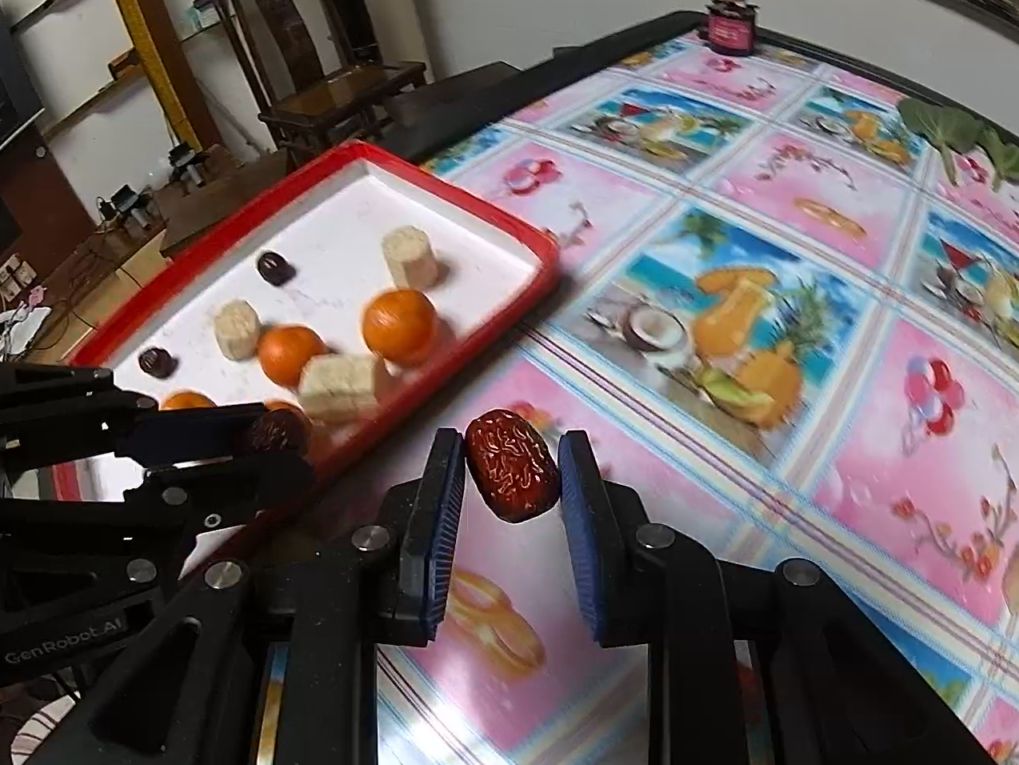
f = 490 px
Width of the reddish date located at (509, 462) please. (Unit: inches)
0.8 inches
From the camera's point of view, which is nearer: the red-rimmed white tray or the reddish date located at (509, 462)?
the reddish date
